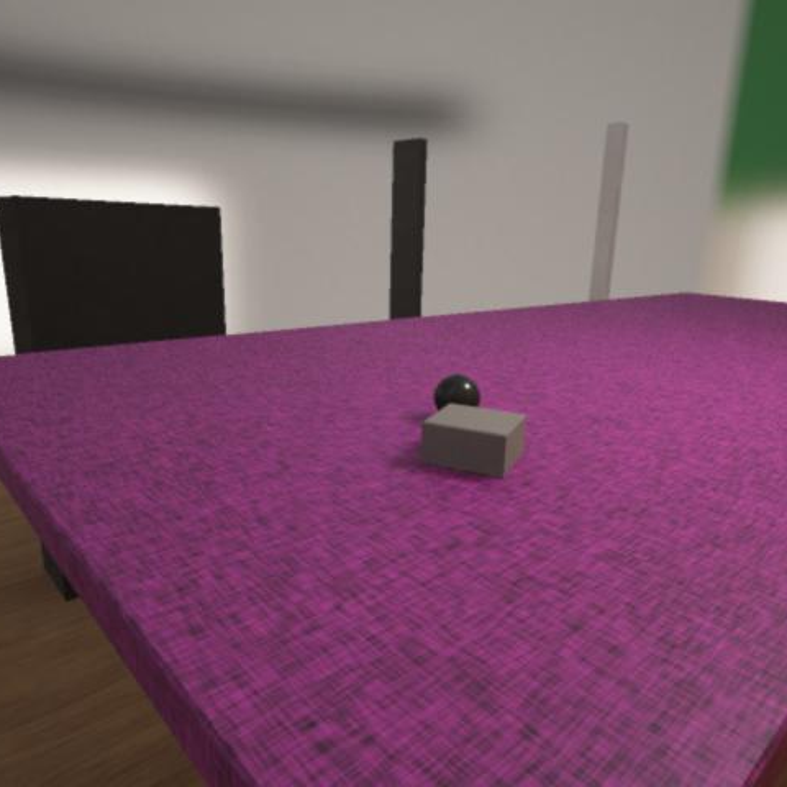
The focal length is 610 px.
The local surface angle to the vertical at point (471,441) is 0 degrees.
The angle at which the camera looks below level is 15 degrees.
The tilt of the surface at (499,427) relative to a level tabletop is 2 degrees.
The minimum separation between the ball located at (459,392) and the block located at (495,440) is 4.0cm.
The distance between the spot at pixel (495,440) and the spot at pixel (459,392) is 11.8cm.
